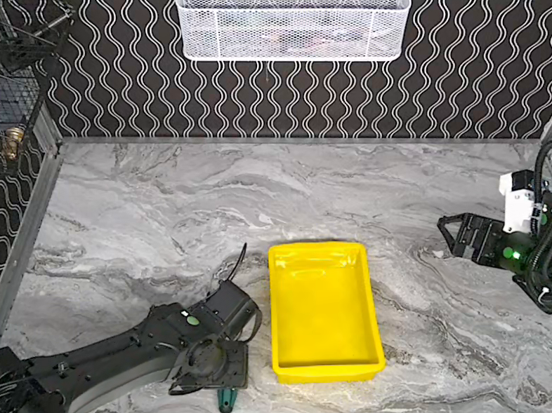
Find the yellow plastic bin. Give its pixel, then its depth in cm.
(324, 315), 93.5 cm
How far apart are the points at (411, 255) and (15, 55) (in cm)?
82.9
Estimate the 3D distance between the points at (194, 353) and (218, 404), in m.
0.27
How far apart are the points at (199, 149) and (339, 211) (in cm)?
36.3
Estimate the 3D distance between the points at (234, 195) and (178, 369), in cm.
56.6
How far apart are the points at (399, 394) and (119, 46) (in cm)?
86.0
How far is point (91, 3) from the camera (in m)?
1.01
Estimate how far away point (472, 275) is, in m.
1.01
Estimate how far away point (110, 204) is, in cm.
111.6
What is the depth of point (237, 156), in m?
1.20
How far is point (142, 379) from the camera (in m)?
0.57
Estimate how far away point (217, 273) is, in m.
1.01
